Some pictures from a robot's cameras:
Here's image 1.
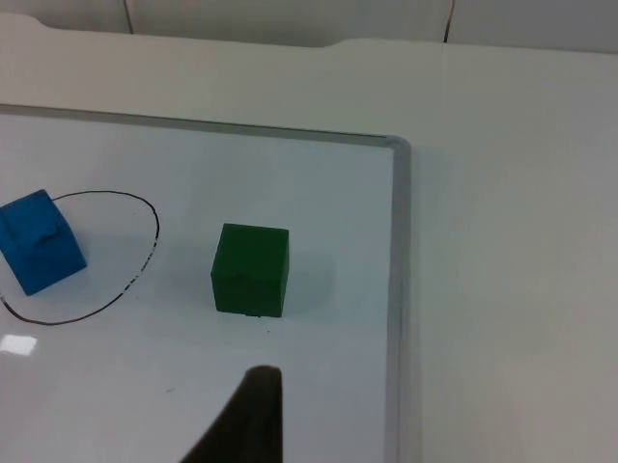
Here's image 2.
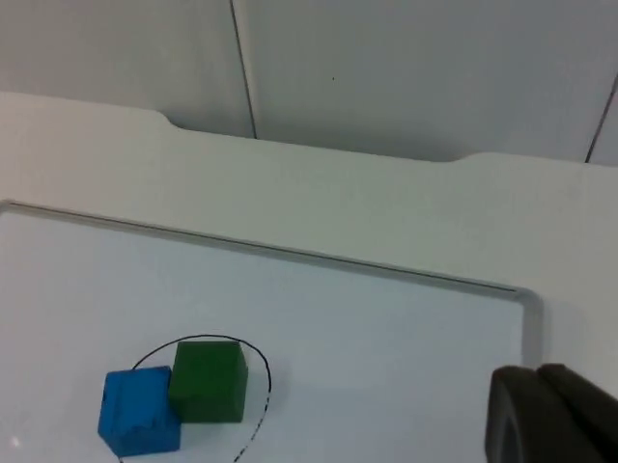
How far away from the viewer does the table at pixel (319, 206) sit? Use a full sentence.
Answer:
In this image, the depth of the table at pixel (319, 206) is roughly 25 inches.
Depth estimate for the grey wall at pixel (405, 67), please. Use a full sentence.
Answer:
From the lens, the grey wall at pixel (405, 67) is about 25 inches away.
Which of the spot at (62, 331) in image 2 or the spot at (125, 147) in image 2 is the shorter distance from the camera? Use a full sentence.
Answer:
Between the spot at (62, 331) in image 2 and the spot at (125, 147) in image 2, the lens is nearest to the spot at (62, 331) in image 2.
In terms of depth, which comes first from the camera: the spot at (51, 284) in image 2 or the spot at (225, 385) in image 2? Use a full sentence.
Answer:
Looking at the spot at (51, 284) in image 2 and the spot at (225, 385) in image 2, the camera sits closer to the spot at (225, 385) in image 2.
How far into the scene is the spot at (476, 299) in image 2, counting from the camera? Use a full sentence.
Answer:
Measured from the camera, the spot at (476, 299) in image 2 is 21 inches away.
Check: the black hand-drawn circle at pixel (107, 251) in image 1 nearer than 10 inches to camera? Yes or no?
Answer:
no
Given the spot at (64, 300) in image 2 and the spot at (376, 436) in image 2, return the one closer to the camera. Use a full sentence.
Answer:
In the comparison between the spot at (64, 300) in image 2 and the spot at (376, 436) in image 2, the closer to the camera is the spot at (376, 436) in image 2.
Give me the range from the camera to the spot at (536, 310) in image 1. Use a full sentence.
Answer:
The spot at (536, 310) in image 1 is at a depth of 18 inches.
